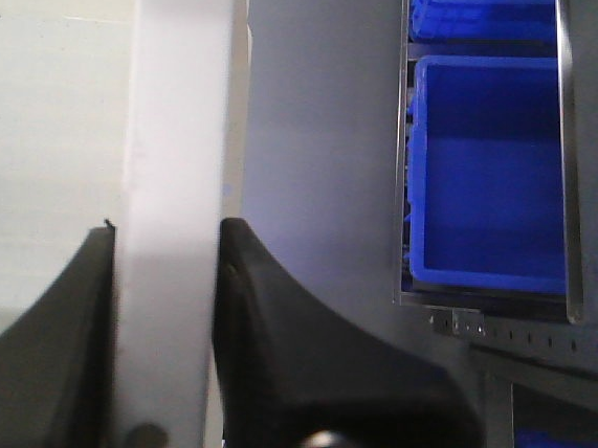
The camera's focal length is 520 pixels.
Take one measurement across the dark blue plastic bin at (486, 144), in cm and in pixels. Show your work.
Physical size ~ 31.9 cm
Opposite edges: (486, 58), (486, 287)
Apparent size = 287 - 58 = 229 px
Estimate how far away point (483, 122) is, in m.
0.898
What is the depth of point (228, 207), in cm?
9.7
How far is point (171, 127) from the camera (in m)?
0.090
